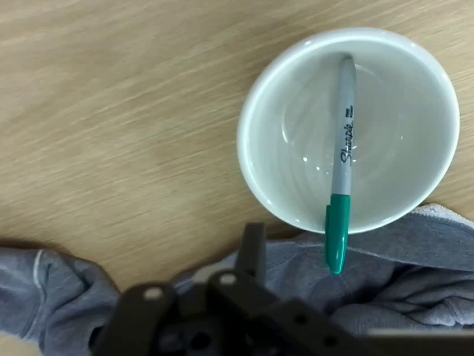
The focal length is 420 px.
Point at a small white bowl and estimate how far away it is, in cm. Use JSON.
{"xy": [407, 106], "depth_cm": 28.5}
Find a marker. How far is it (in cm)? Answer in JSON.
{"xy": [338, 208], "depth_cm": 25.7}
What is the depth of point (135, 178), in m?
0.314
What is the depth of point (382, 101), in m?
0.289
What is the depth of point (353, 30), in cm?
21.7
